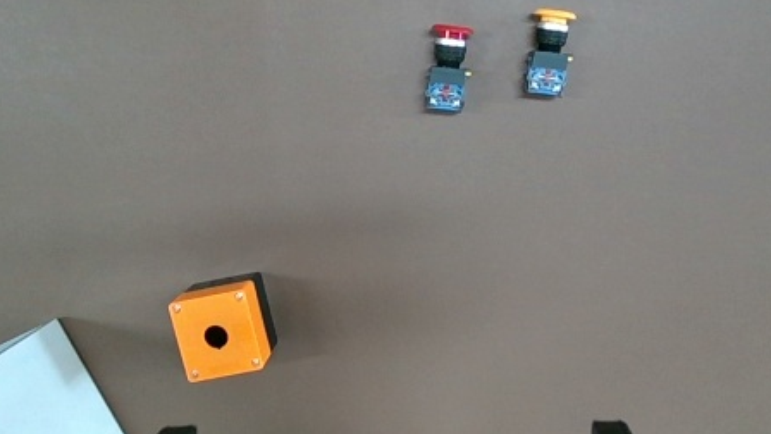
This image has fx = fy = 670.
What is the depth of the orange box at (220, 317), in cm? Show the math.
Actual size ≈ 8.7 cm
Edges: (212, 282), (234, 374)
Size in pixels = √((234 - 212)² + (374 - 282)²) = 95 px
Distance = focal length · actual size / size in pixels = 670 · 8.7 / 95 = 61.4 cm
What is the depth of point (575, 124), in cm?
64.0
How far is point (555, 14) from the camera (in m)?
0.599
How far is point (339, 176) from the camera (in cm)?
64.5
